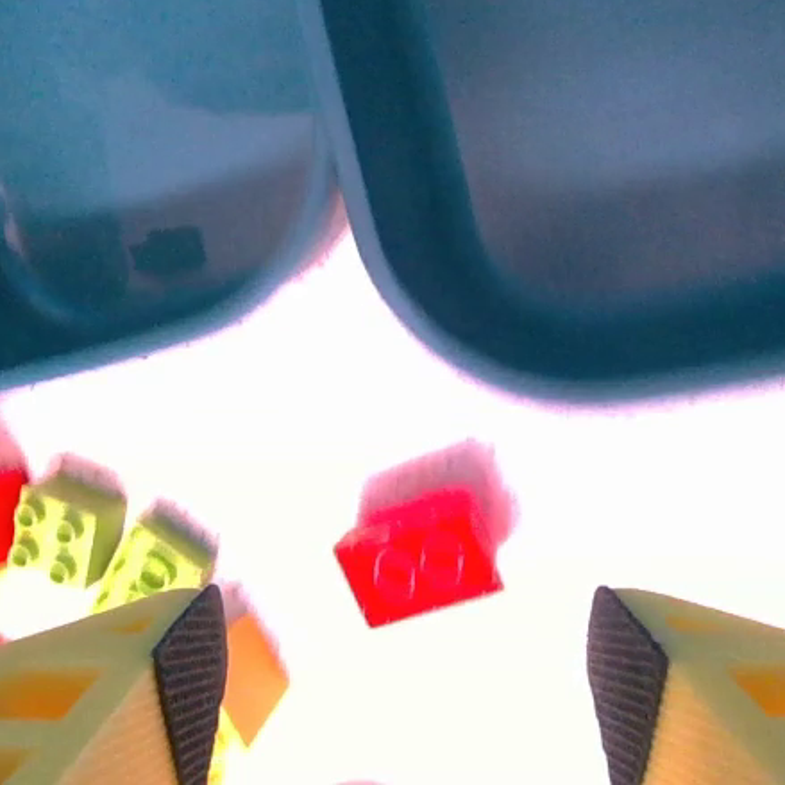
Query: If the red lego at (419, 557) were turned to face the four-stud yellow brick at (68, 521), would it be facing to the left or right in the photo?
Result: left
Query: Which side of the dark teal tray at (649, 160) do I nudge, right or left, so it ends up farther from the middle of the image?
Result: left
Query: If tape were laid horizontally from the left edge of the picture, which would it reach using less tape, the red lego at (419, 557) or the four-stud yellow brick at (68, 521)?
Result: the four-stud yellow brick
